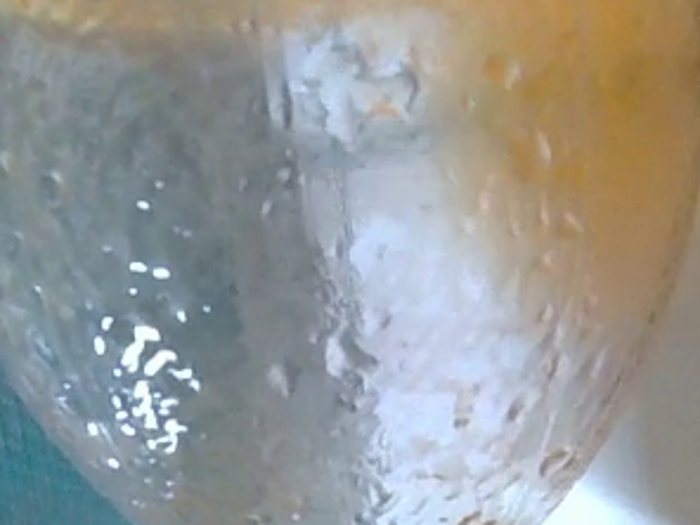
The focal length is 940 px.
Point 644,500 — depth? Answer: Approx. 0.102 m
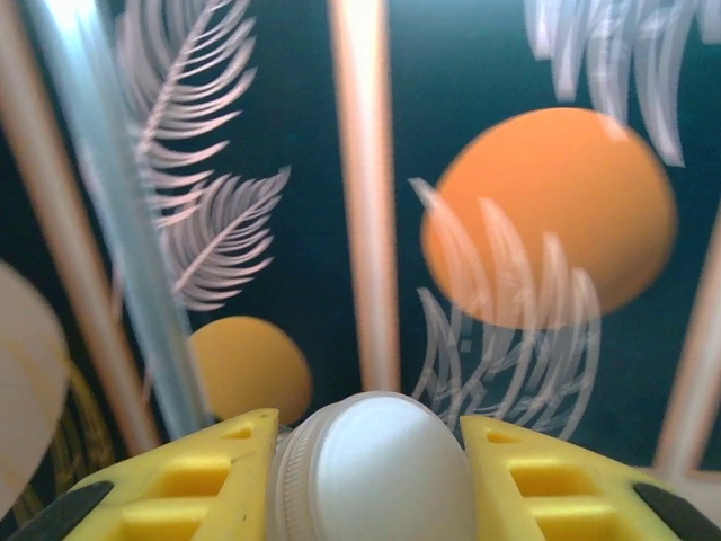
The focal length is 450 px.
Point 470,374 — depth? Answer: Approx. 0.520 m
